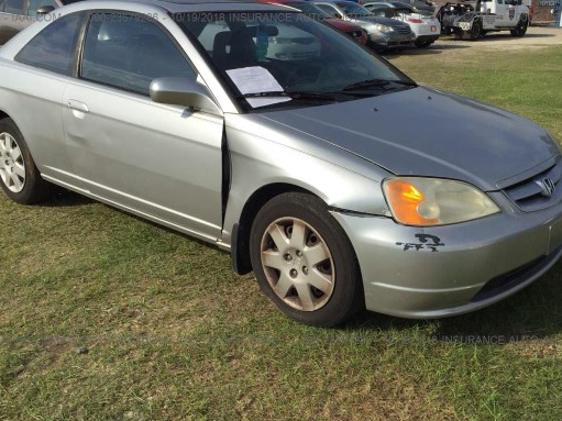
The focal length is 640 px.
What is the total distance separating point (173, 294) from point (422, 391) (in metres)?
1.51

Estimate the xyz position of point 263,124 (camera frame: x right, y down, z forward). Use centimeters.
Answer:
(-9, -43, 318)

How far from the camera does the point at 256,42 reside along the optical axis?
12.6 ft

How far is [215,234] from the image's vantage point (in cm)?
350

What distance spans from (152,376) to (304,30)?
248 cm

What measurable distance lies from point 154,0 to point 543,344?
9.88ft

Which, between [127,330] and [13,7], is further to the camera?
[13,7]

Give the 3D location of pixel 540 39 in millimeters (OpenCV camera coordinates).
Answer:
(10375, -6858, 25261)

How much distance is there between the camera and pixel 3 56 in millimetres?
4795

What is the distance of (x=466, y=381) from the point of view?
107 inches

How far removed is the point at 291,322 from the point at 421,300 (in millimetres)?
722

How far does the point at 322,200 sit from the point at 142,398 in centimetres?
116

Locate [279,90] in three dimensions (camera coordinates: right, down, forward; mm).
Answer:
(-6, -661, 3512)

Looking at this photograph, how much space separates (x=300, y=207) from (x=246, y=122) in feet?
1.85

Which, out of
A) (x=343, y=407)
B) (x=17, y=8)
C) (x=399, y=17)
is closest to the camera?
(x=343, y=407)

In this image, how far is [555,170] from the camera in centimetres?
336

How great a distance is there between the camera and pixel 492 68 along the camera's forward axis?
14.4m

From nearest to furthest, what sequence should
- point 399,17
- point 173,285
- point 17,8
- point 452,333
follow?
point 452,333, point 173,285, point 17,8, point 399,17

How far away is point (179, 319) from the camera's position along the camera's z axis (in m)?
3.29

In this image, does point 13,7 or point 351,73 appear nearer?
point 351,73

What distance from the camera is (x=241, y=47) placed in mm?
3712

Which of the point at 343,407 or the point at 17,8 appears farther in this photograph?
the point at 17,8

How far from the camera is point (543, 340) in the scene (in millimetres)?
3006
